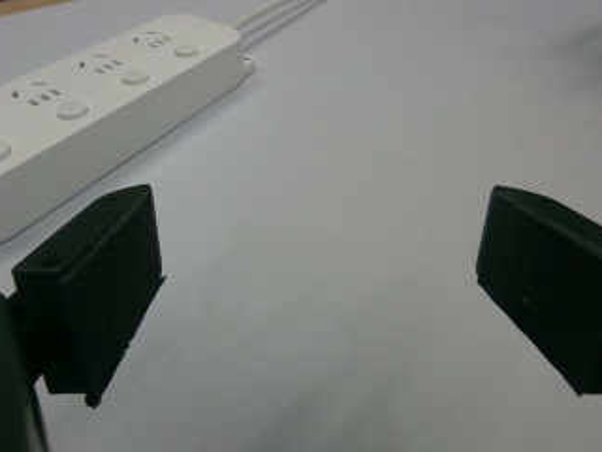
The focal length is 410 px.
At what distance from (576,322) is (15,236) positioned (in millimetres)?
215

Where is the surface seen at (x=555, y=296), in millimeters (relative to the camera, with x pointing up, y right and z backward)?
(-14, 49, -80)

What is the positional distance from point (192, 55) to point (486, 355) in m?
0.227

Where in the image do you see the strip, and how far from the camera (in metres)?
(63,113), 0.194 metres

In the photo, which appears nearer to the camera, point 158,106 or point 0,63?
point 158,106

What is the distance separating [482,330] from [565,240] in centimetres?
10.0

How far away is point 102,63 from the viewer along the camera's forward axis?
23.5cm

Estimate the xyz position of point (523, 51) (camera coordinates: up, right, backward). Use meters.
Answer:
(0.152, 0.194, -0.360)

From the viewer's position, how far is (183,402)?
0.460ft

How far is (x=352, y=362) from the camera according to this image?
0.154 metres

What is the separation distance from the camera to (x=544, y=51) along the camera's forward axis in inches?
14.25

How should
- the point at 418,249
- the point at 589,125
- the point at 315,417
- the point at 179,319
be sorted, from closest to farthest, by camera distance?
the point at 315,417 → the point at 179,319 → the point at 418,249 → the point at 589,125

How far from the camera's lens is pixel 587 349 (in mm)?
74

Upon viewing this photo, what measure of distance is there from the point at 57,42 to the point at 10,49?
3.4 centimetres

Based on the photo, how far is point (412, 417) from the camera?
0.465 ft

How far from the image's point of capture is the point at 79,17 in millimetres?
355

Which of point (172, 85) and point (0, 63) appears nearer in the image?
point (172, 85)

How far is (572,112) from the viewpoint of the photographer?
293 mm
